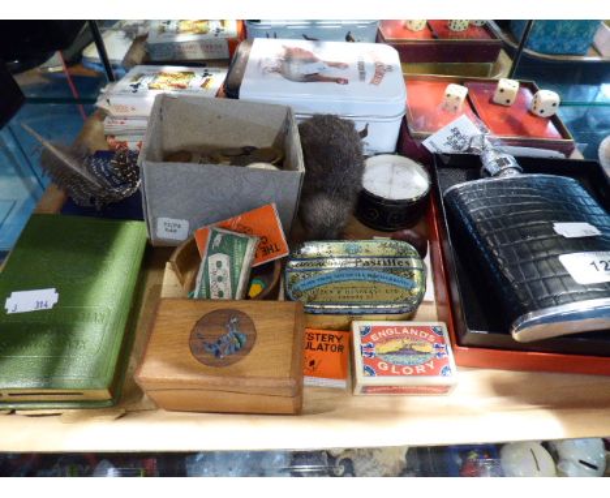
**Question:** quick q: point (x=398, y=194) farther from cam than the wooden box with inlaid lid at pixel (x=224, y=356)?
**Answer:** yep

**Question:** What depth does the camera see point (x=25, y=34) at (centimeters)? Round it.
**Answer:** About 57 cm.

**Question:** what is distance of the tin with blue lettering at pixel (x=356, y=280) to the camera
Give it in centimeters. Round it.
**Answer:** That's 34 cm.

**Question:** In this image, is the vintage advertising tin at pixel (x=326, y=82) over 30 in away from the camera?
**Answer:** nope

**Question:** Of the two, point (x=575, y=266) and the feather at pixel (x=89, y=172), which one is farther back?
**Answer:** The feather at pixel (x=89, y=172) is the farther one.

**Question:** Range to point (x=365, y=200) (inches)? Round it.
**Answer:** The depth is 15 in.

